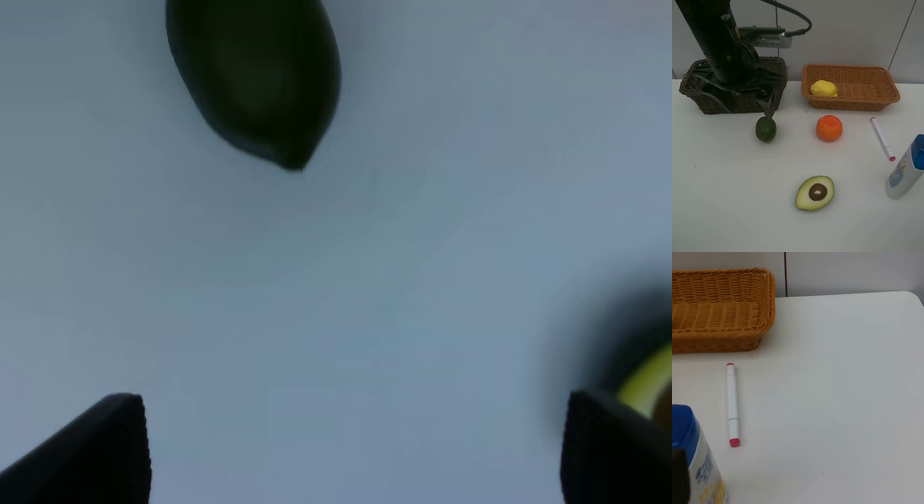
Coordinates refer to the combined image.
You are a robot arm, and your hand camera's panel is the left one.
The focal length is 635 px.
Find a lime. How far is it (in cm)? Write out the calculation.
Position in the image: (252, 78)
Edge pixels: (186, 85), (340, 85)
Size in the image = 340 - 186 = 154 px
Actual size ≈ 5.9 cm
Depth = focal length × actual size / size in the image = 635 × 5.9 / 154 = 24.3 cm
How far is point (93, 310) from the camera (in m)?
0.284
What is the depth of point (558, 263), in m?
0.297
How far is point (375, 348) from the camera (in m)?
0.298
